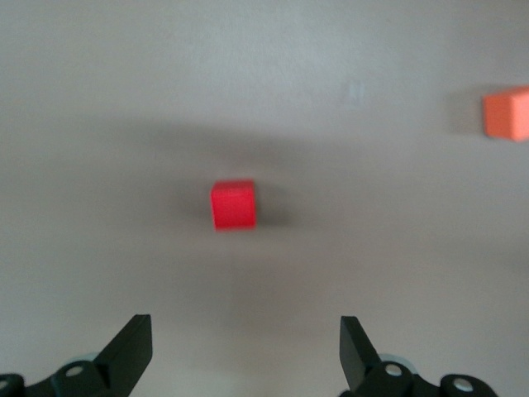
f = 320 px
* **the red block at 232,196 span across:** 5.1 centimeters
